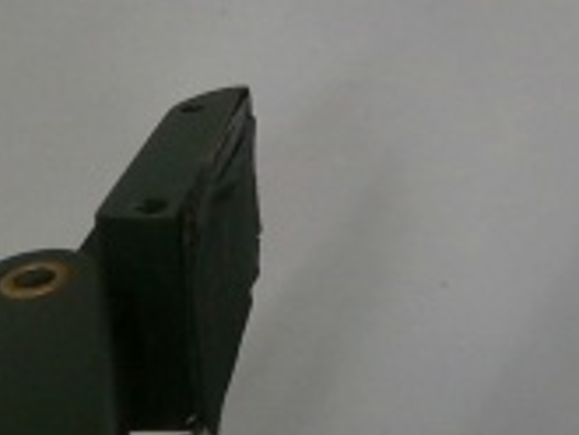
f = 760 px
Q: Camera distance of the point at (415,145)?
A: About 17.0 centimetres.
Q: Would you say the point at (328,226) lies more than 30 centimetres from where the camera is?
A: No.
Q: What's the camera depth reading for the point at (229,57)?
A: About 17.3 centimetres.
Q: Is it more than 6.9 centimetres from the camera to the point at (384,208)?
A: Yes.
